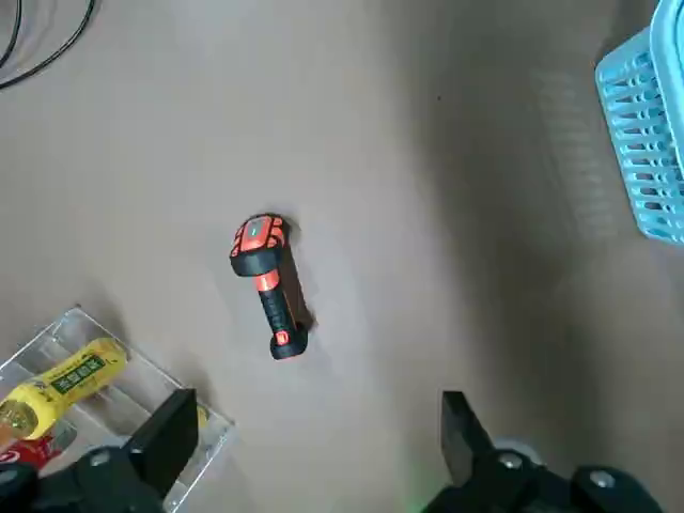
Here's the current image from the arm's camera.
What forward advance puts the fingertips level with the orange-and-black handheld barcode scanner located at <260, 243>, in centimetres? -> 37.6 centimetres
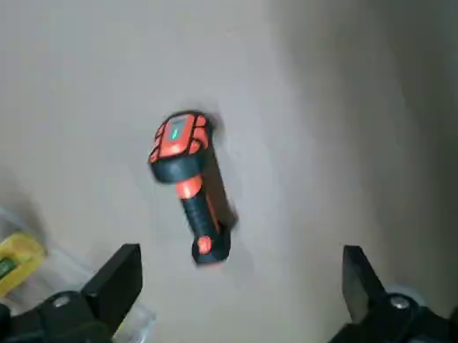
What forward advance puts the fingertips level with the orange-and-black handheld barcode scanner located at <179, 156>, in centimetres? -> 23.1 centimetres
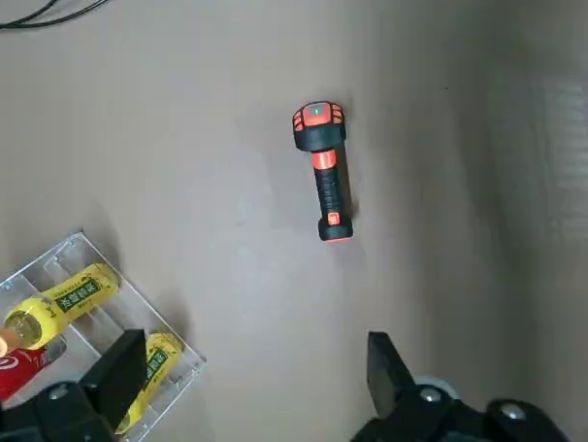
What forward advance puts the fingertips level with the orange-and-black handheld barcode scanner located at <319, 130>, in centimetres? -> 36.2 centimetres
